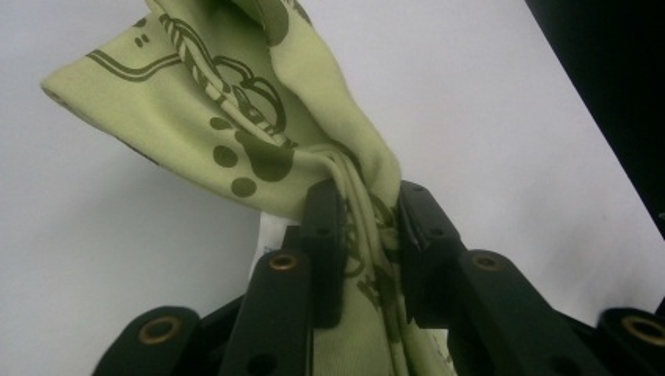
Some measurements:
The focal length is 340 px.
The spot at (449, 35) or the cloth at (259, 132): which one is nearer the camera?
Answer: It looks like the cloth at (259, 132) is nearer.
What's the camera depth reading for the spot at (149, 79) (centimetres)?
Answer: 9.5cm or so.
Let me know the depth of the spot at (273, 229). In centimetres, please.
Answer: 10.9cm or so.
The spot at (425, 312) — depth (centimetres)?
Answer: The spot at (425, 312) sits about 7.8cm away.
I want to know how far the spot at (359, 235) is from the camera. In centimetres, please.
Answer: Roughly 9.3cm from the viewpoint.
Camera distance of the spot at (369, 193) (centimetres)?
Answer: Approximately 9.8cm.
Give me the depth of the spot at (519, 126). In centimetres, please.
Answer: Maybe 33.8cm.
